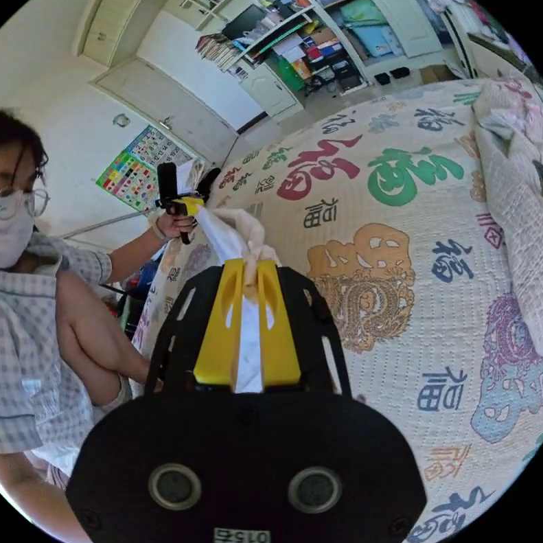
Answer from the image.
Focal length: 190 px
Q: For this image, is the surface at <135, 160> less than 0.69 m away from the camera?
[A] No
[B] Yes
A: [A]
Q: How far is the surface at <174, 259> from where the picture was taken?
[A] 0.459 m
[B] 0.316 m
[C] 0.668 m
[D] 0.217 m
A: [C]
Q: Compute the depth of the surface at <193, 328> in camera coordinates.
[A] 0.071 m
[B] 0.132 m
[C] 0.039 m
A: [A]
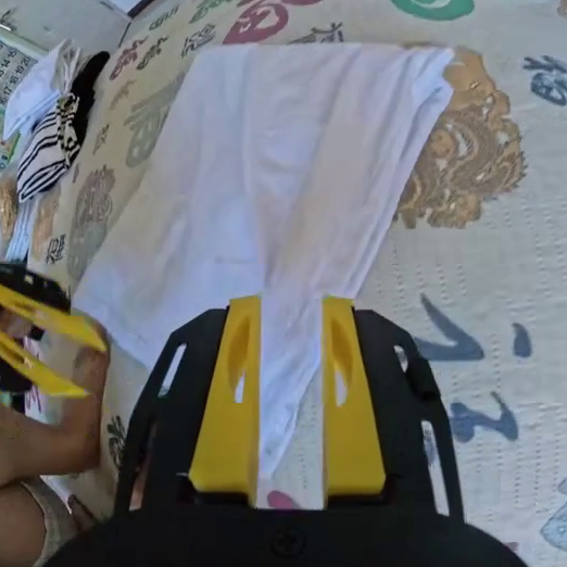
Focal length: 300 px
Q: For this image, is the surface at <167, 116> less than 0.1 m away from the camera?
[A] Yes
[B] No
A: [B]
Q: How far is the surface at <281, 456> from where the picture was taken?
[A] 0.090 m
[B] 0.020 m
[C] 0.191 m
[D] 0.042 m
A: [C]
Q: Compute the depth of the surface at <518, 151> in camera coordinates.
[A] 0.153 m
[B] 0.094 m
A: [A]
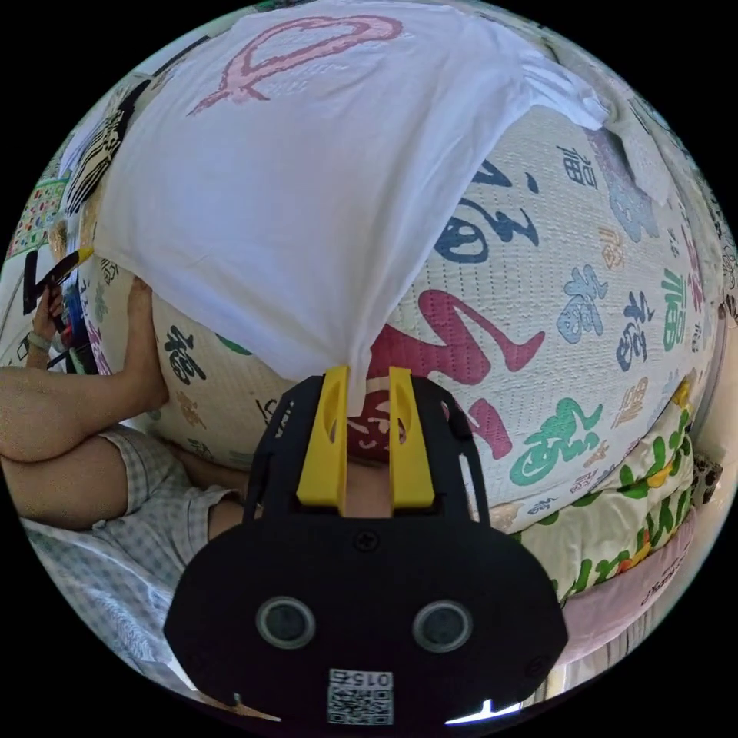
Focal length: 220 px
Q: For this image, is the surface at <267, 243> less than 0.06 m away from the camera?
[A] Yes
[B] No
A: [B]
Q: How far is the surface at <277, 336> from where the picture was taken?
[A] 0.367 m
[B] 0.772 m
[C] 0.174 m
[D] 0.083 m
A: [C]
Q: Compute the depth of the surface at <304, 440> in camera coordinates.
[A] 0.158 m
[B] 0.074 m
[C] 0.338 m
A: [B]
